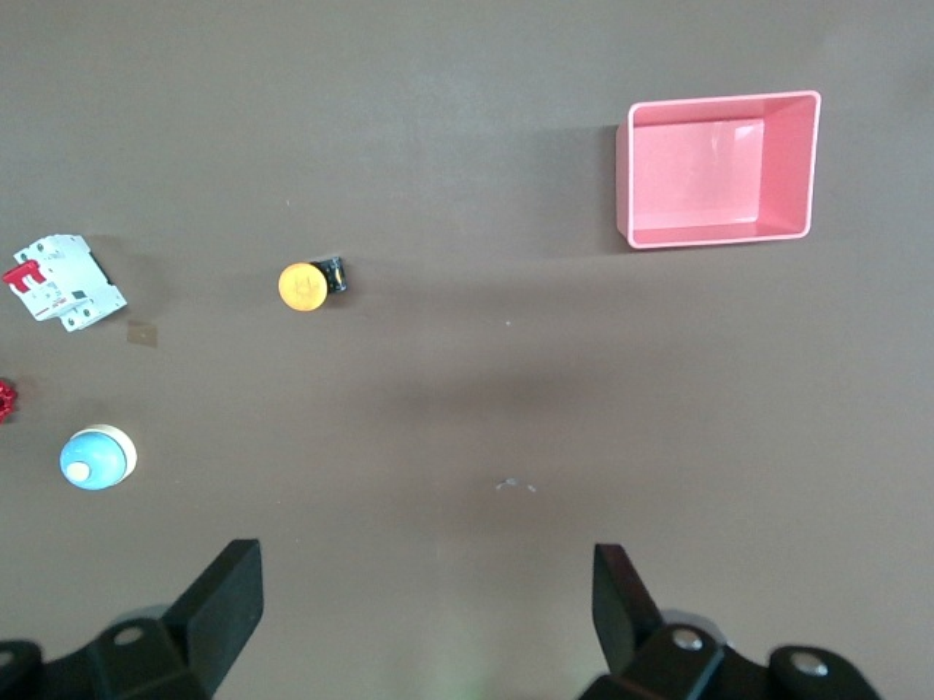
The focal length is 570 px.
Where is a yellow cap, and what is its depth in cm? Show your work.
Pixel: (302, 285)
Endpoints: (279, 287), (326, 287)
Apparent size = 326 - 279 = 47 px
Real size ≈ 3.8 cm
Distance from the camera = focal length · real size / apparent size = 570 · 3.8 / 47 = 46.1 cm
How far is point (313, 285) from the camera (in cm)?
45.4
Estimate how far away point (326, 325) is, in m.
0.542
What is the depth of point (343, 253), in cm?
52.4
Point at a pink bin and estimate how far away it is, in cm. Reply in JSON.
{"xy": [721, 166], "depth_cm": 49.9}
